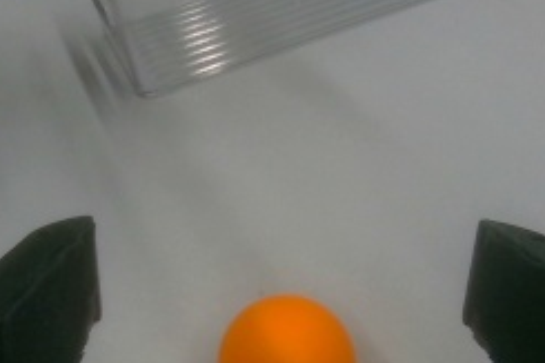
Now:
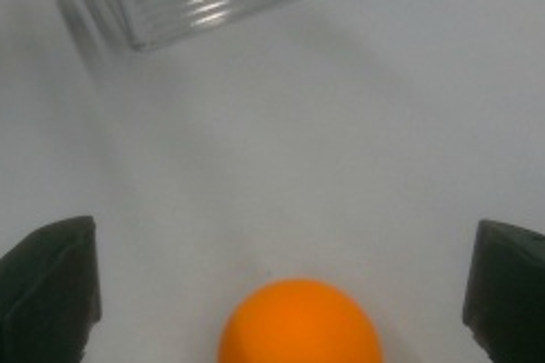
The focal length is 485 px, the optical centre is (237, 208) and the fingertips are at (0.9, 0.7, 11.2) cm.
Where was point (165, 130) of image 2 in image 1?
[168, 167]
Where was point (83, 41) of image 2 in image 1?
[93, 89]
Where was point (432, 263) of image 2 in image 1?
[411, 280]
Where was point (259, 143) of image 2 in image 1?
[252, 178]
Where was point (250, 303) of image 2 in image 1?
[245, 315]
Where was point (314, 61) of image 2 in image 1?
[302, 105]
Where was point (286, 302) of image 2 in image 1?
[276, 312]
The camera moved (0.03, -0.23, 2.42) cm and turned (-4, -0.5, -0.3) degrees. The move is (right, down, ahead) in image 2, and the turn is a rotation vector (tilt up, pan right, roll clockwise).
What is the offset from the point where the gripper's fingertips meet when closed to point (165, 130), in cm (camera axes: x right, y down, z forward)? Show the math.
Same point in image 1: (168, 167)
Lens distortion: small
With the camera's turn undone = (168, 167) rotated by (4, 0.5, 0.3) degrees = (172, 132)
Parallax in x = 172 - 165 = 7 px, too small to triangulate
Estimated depth ≈ 20.8 cm
Right of the camera = (x - centre x) × depth / focal length = (165 - 237) × 20.8 / 485 = -3.1 cm
Down from the camera = (y - centre y) × depth / focal length = (130 - 208) × 20.8 / 485 = -3.3 cm
From the fingertips = (right, down, depth) - fingertips = (-3.1, -3.3, 20.8) - (0.9, 0.7, 11.2) = (-4.0, -4.0, 9.6) cm
Between the fingers? no
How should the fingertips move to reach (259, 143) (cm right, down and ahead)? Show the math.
Same point in image 1: (252, 178)
Lens distortion: small
With the camera's turn undone = (252, 178) rotated by (4, 0.5, 0.3) degrees = (257, 144)
Parallax in x = 257 - 259 = -2 px, too small to triangulate
Estimated depth ≈ 19.8 cm
Right of the camera = (x - centre x) × depth / focal length = (259 - 237) × 19.8 / 485 = 0.9 cm
Down from the camera = (y - centre y) × depth / focal length = (143 - 208) × 19.8 / 485 = -2.7 cm
From the fingertips = (right, down, depth) - fingertips = (0.9, -2.7, 19.8) - (0.9, 0.7, 11.2) = (0.0, -3.4, 8.6) cm
Between the fingers? no
